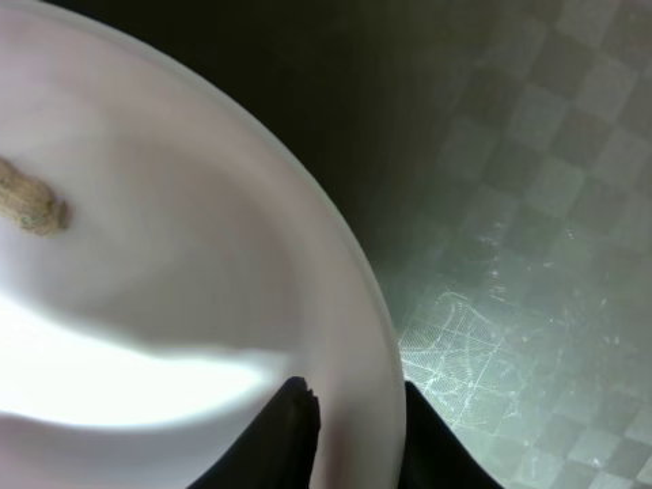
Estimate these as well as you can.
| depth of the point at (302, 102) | 4.0 in |
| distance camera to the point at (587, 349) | 4.7 in |
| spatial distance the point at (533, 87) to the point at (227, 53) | 2.8 in |
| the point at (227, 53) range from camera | 3.9 in |
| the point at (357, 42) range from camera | 3.8 in |
